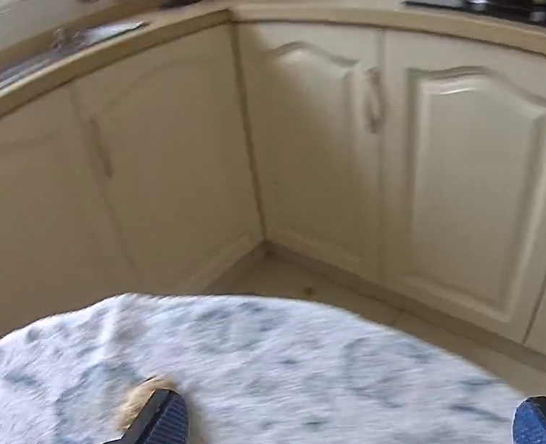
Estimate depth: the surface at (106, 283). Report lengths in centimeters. roughly 94.9 cm
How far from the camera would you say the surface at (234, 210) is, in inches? roughly 47.9 in
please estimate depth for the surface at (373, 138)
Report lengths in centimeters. roughly 91.4 cm
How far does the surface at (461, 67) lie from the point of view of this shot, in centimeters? roughly 70.5 cm
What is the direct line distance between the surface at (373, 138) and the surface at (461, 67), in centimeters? roughly 25.8 cm
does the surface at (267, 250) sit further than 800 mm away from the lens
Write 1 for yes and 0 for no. 1
